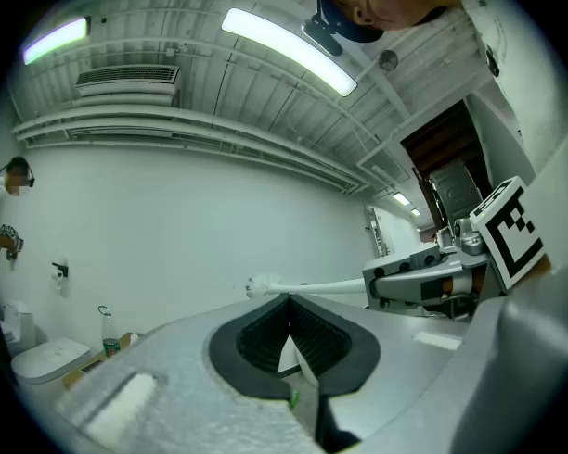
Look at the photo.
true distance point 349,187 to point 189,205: 2.530 m
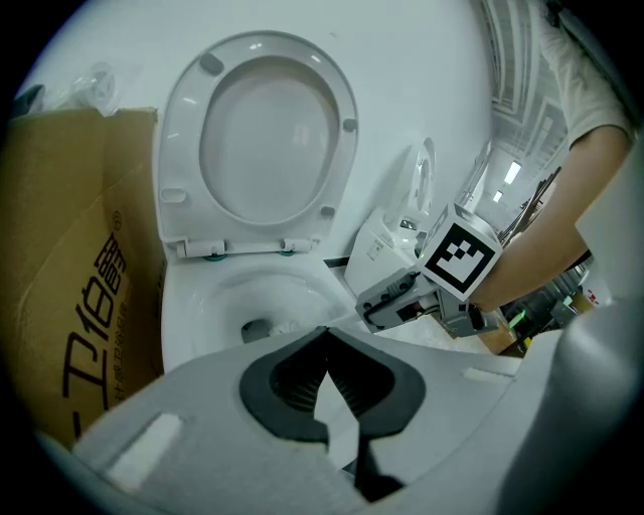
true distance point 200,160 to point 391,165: 0.857 m
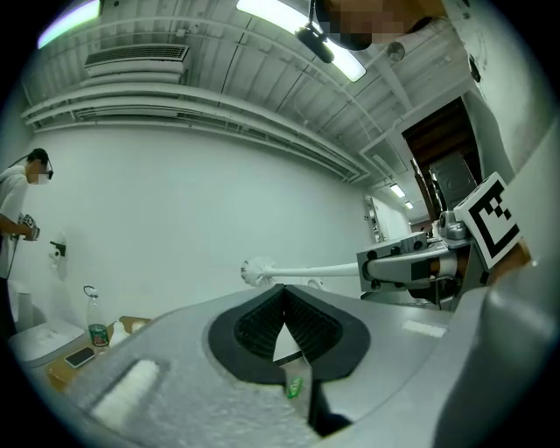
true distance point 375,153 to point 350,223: 1.336 m
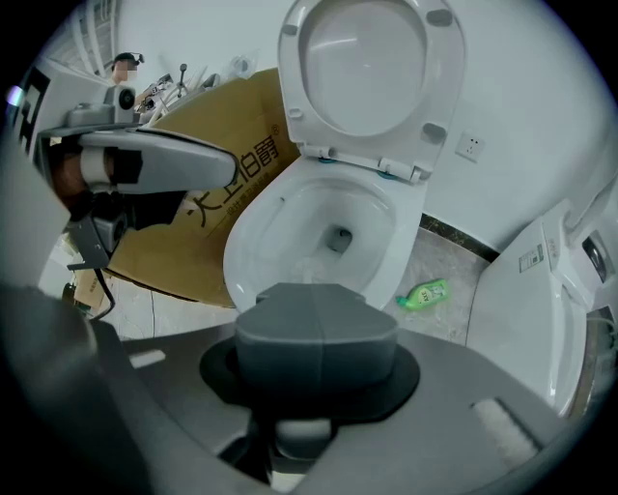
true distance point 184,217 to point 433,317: 0.898 m
